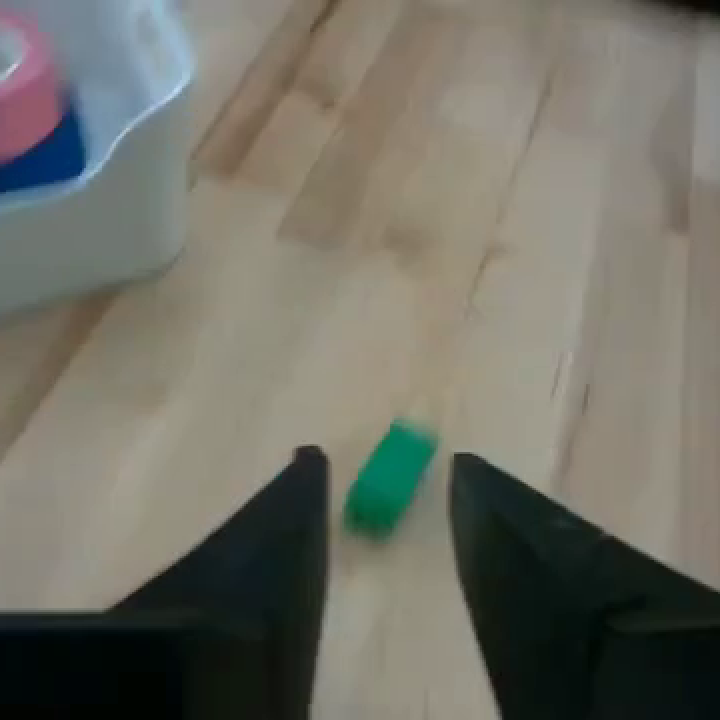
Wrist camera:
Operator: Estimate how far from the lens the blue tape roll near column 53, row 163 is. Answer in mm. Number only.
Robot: 259
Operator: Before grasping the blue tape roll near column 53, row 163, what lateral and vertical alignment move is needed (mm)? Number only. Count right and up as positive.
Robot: -123, 44
